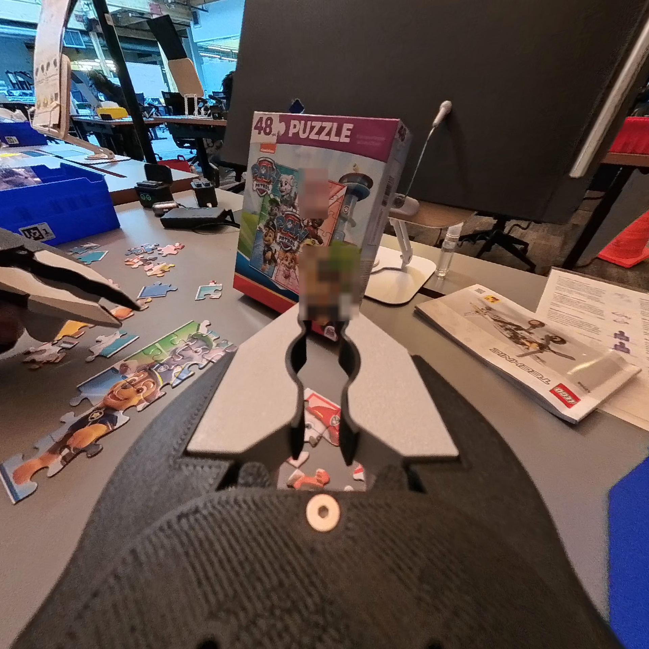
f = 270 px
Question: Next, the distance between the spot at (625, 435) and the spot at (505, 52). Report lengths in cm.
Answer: ~34.1 centimetres

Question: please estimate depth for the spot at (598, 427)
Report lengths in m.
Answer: ~0.240 metres

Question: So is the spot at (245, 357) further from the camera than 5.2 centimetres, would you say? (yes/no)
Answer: Yes

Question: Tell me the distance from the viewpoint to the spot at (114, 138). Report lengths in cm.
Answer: ~358.4 centimetres

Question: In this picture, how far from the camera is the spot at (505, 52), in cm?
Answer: ~22.7 centimetres

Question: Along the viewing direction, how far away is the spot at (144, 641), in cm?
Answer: ~3.7 centimetres

